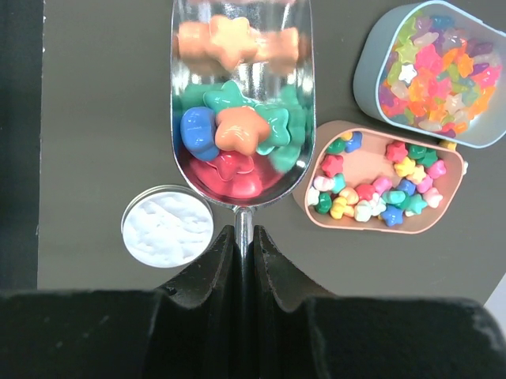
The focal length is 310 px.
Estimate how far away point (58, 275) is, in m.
0.289
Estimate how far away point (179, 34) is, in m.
0.121
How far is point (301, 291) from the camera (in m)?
0.076
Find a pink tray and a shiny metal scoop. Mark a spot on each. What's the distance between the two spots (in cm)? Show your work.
Pink tray: pixel (366, 163), depth ≈ 33.7 cm
Shiny metal scoop: pixel (262, 83), depth ≈ 12.3 cm
Gap in the image plane ≈ 12.0 cm
Depth gap = 33.7 - 12.3 = 21.4 cm
Total distance = √(gap in the image plane² + depth gap²) = √(12.0² + 21.4²) = 24.5 cm
